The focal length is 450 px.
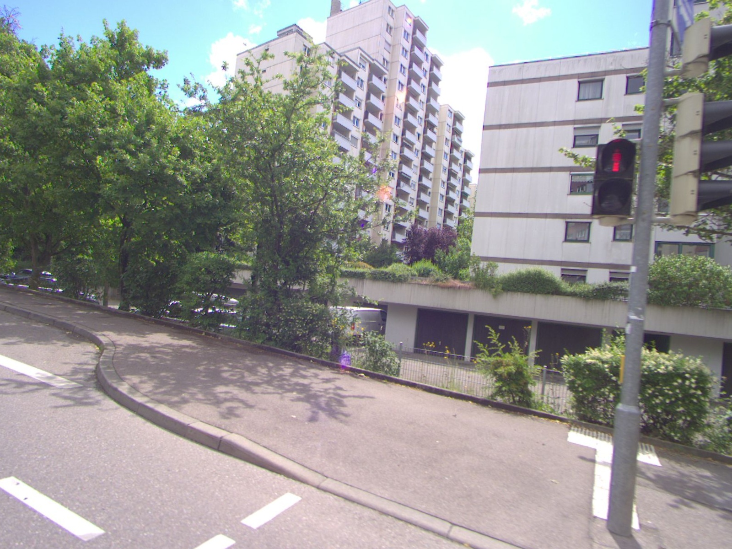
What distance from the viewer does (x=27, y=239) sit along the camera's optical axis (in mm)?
16224

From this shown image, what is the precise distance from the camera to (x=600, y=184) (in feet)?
11.6

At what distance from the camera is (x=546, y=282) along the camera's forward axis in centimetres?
1936

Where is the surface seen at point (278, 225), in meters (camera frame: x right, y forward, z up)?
(-1.65, 8.46, 0.89)

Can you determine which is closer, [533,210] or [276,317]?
[276,317]

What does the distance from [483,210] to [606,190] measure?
26793 millimetres

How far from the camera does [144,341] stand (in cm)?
772

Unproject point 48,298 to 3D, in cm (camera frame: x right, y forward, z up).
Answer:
(-887, 1223, -63)

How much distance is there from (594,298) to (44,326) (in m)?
18.5

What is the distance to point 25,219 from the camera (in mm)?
12701

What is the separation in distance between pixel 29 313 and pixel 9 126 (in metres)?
5.33

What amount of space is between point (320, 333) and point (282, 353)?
0.78m

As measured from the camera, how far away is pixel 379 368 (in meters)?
8.14

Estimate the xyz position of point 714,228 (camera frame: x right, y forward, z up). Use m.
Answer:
(4.44, 5.98, 0.55)

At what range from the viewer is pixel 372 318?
935 inches

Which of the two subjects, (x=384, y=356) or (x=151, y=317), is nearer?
(x=384, y=356)

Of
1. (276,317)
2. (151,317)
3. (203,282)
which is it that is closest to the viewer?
(276,317)

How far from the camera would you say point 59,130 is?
9.55 metres

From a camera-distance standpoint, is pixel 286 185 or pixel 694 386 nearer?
pixel 694 386

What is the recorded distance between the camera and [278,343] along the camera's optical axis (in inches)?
352

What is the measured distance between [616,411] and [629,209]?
11.5ft

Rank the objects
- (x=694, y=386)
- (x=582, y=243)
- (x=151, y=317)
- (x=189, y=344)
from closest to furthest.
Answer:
(x=694, y=386)
(x=189, y=344)
(x=151, y=317)
(x=582, y=243)

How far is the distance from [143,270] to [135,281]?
0.31 metres
